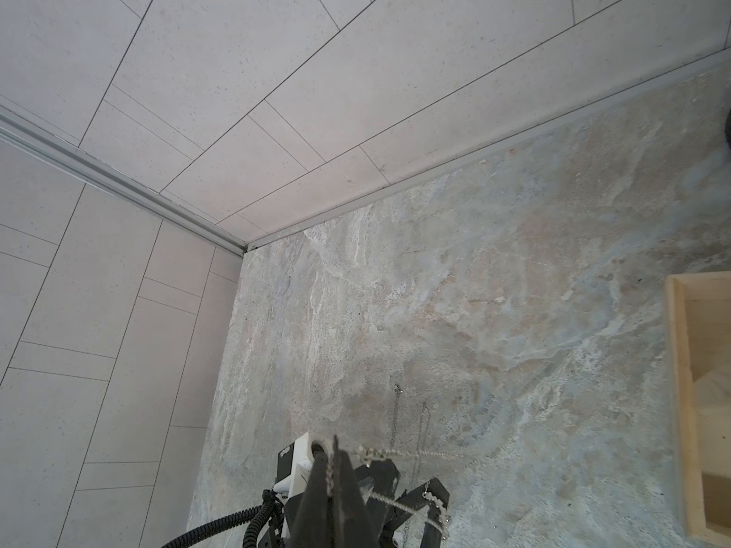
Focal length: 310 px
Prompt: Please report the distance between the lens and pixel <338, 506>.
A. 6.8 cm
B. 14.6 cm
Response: A

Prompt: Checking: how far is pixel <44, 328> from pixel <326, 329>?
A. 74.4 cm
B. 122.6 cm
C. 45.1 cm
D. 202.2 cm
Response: C

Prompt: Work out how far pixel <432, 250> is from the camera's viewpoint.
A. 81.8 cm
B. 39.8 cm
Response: B

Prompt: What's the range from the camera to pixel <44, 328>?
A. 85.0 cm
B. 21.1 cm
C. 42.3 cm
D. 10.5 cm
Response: C

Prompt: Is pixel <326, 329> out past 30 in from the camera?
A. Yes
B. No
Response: B

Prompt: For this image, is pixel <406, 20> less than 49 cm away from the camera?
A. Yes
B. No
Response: A

